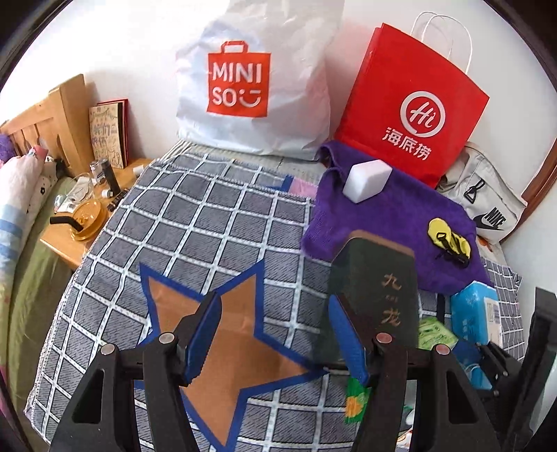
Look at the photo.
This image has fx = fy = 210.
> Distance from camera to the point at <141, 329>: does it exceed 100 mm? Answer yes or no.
Yes
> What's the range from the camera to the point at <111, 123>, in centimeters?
Around 39.9 cm
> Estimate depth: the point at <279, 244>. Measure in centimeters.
Around 23.4 cm
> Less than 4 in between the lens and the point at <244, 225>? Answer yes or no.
No
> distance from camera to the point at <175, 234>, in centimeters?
Around 21.7 cm
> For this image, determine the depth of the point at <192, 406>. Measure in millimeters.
Around 129 mm
